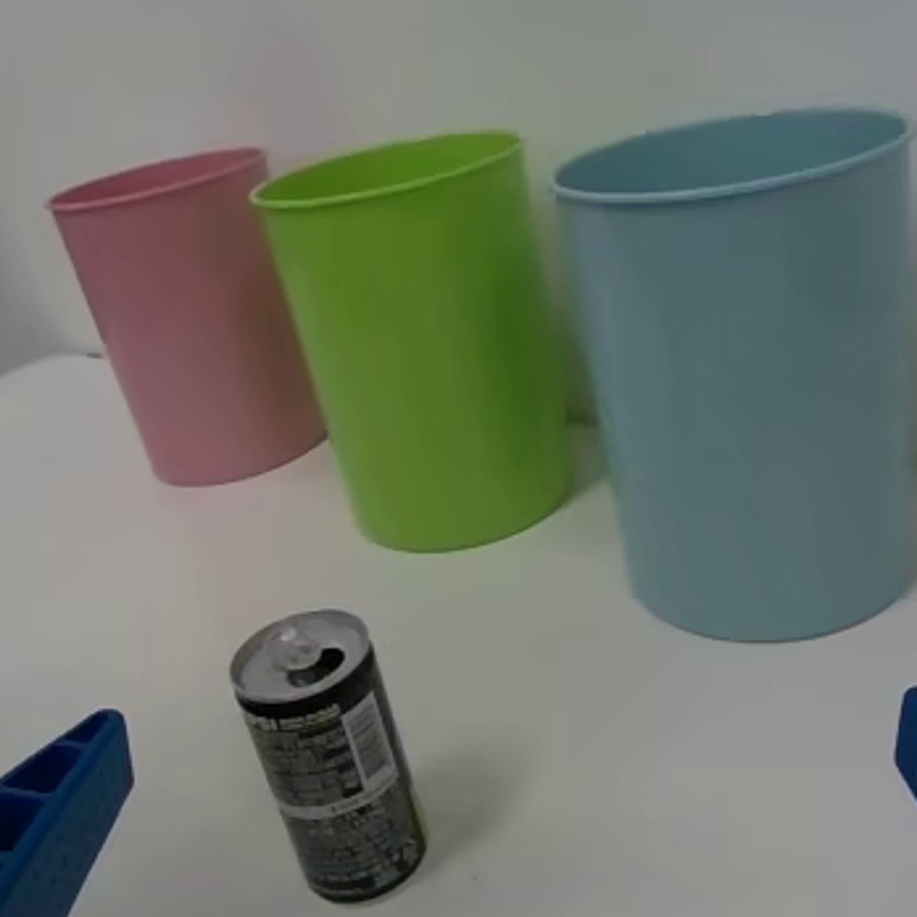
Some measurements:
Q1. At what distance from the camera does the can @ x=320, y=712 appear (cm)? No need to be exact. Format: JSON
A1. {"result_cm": 36}

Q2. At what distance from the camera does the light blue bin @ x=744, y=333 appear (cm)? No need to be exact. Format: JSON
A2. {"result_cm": 43}

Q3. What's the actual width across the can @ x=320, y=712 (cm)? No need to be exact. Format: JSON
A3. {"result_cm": 5}

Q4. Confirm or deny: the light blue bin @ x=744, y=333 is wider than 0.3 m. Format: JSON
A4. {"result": false}

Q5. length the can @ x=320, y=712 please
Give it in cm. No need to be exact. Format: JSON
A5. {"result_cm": 11}

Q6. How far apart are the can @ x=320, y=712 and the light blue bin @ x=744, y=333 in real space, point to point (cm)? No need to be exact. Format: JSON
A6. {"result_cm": 22}

